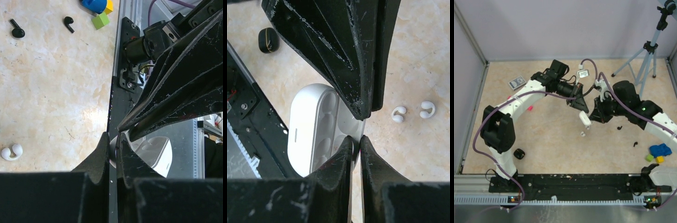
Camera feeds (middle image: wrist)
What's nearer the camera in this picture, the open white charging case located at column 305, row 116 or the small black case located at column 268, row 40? open white charging case
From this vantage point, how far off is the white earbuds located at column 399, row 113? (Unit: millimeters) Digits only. 342
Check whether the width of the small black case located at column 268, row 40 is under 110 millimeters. Yes.
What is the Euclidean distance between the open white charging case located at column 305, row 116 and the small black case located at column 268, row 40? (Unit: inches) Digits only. 15
